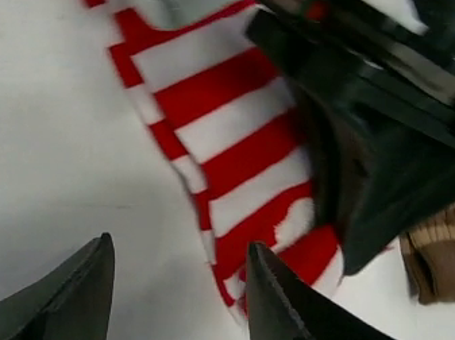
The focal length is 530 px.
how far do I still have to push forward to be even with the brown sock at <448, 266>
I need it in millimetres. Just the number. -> 69
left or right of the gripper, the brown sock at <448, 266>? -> right
